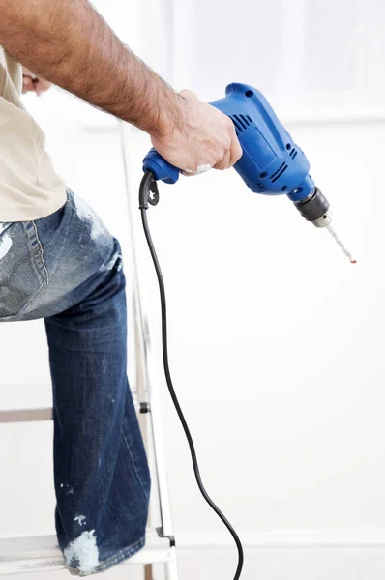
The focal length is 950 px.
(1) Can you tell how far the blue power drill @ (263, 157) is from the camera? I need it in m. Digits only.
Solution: 1.176
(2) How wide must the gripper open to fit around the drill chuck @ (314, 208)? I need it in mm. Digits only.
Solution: 38
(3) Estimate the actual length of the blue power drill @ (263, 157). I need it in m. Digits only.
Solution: 0.266
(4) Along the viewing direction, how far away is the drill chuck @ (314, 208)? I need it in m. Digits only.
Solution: 1.261
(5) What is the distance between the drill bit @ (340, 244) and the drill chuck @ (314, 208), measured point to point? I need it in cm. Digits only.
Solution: 5.9
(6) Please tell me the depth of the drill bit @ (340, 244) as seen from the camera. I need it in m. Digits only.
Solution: 1.264
